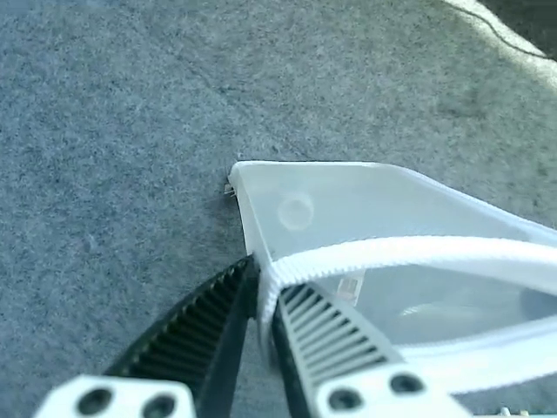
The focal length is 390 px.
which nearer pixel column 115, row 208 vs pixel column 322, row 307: Pixel column 322, row 307
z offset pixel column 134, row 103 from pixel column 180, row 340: 0.214 metres
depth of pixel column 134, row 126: 0.306 metres
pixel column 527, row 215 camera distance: 0.301 metres
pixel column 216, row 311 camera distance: 0.107 metres
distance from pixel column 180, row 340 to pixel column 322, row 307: 0.037 metres
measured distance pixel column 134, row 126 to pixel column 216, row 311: 0.239 metres
